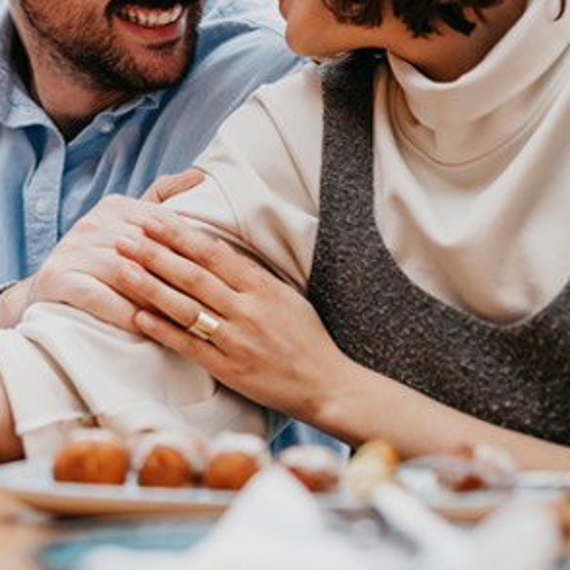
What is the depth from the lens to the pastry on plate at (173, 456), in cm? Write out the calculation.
Edge pixels: (133, 459), (204, 459)
Physical size parallel to the image plane ≈ 4.9 cm
Size in the image = 204 - 133 = 71 px
Focal length ≈ 1650 px
Depth = focal length × physical size / size in the image = 1650 × 4.9 / 71 = 113.9 cm
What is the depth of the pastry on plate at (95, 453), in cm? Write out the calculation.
Edge pixels: (52, 460), (130, 459)
Physical size parallel to the image plane ≈ 5.3 cm
Size in the image = √((130 - 52)² + (460 - 459)²) = 78 px
Depth = focal length × physical size / size in the image = 1650 × 5.3 / 78 = 112.1 cm
